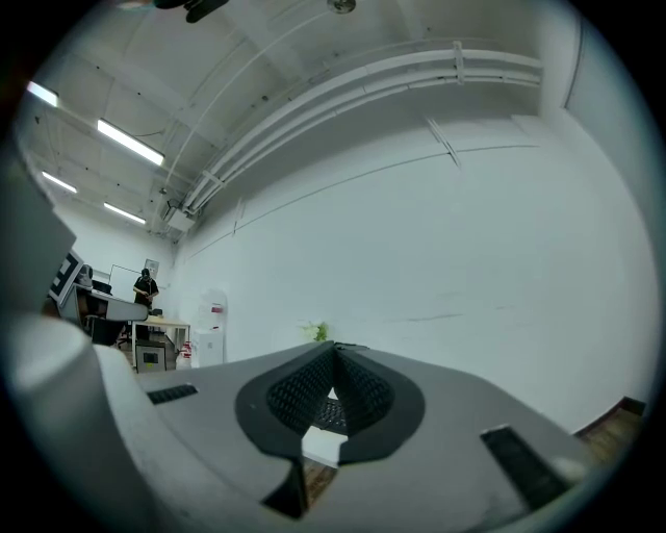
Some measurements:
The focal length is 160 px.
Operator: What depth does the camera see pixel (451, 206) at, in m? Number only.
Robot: 0.824
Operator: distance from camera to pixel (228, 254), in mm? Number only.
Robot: 1864
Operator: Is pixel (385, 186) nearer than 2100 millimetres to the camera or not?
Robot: Yes
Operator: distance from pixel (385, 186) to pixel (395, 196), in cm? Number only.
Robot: 12.6
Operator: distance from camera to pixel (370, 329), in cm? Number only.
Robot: 85.5
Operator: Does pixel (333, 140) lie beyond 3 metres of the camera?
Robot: No
